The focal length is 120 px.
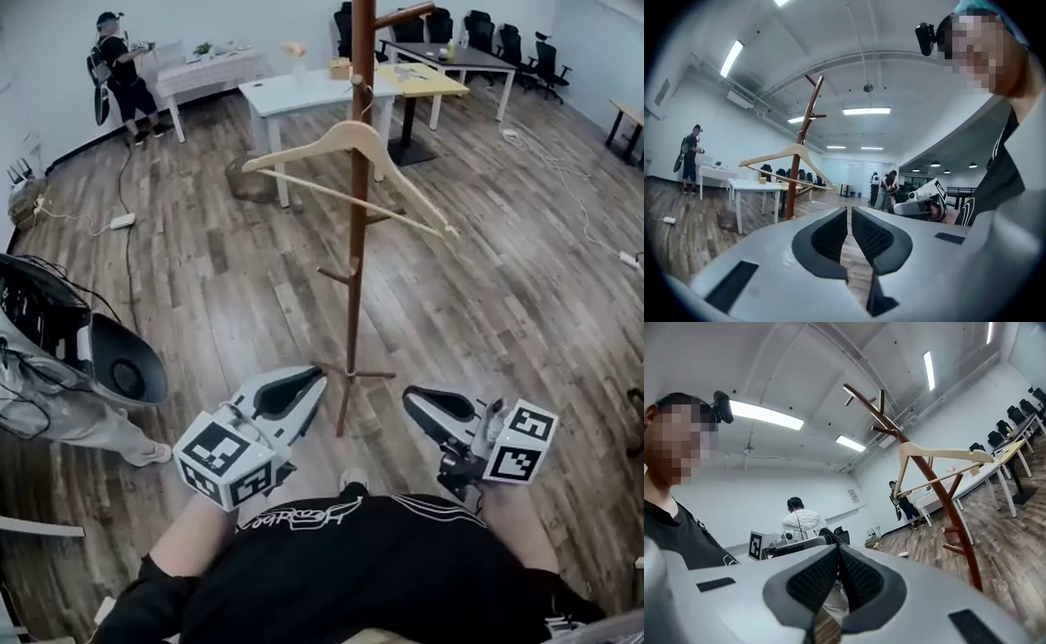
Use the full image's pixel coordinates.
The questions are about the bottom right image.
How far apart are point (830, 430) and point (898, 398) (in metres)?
2.284

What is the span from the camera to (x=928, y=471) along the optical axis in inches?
12.89

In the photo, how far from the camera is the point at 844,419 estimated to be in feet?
9.019

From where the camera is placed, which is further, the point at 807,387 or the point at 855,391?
the point at 807,387

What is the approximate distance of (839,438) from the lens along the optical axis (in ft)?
8.097

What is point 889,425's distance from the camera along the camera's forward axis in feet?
1.293

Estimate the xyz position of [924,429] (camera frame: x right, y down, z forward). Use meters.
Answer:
(2.549, -1.715, 3.166)

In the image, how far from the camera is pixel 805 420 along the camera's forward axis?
7.579 feet

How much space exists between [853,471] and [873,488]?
1109 mm

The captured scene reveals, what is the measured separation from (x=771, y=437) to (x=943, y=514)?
4.585 metres

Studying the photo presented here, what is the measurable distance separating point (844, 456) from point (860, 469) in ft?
3.299

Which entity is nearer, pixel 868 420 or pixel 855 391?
pixel 855 391

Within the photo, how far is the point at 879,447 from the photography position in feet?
13.455

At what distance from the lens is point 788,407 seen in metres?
1.845

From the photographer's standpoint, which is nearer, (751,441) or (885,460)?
(751,441)

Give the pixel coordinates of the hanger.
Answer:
(940, 452)

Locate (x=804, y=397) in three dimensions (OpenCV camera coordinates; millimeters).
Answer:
(-758, -1609, 1847)

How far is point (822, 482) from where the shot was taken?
3.464m
